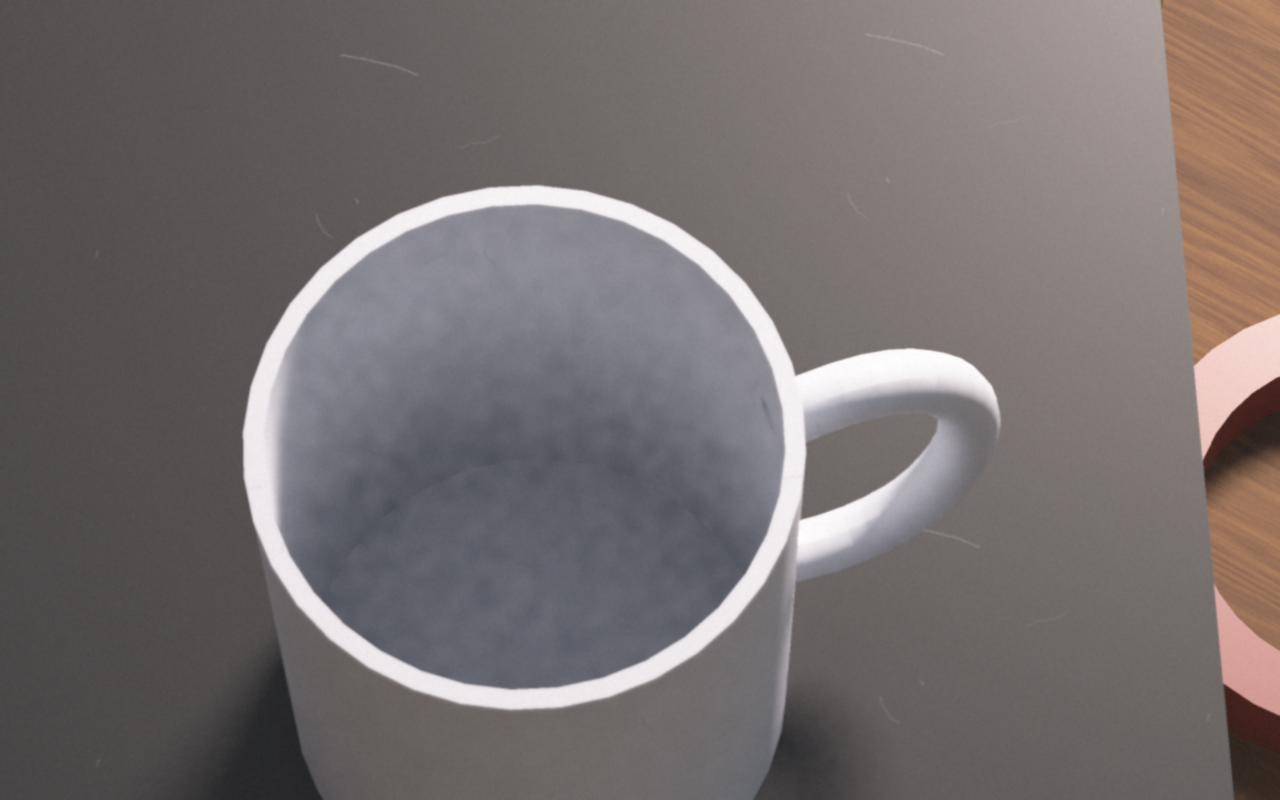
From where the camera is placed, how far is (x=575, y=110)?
88.6 centimetres

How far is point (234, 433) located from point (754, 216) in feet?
0.330

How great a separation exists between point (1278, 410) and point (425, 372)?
0.372 meters

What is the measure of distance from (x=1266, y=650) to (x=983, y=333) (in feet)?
0.786

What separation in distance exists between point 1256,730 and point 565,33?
289 mm

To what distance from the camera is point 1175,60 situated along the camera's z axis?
1.167 meters

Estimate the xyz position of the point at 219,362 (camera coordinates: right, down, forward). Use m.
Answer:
(-0.074, -0.007, 0.868)

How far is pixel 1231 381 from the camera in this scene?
1110 millimetres

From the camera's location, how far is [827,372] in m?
0.763

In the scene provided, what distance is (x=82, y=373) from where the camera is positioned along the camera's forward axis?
867 millimetres

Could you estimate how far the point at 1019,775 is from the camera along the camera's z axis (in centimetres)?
83.9

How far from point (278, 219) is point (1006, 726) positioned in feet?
0.521

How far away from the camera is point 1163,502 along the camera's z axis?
85.8cm

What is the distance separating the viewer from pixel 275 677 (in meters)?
0.846

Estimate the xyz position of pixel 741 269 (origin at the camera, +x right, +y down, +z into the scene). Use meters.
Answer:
(0.018, -0.023, 0.875)

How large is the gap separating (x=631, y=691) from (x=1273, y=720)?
384 mm

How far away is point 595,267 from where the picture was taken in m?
0.776

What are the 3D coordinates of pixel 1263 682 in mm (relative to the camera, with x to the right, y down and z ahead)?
(137, 62, 1084)
